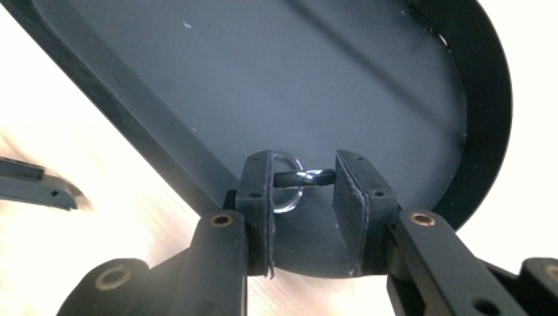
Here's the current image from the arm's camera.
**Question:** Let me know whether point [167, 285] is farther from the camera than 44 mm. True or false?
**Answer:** true

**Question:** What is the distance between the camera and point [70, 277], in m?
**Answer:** 0.148 m

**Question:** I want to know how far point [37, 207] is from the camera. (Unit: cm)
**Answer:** 15.2 cm

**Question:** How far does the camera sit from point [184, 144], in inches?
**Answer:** 6.1 in

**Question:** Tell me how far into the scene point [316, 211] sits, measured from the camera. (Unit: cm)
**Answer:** 14.9 cm

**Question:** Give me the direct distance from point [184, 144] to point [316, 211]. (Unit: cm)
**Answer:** 7.9 cm

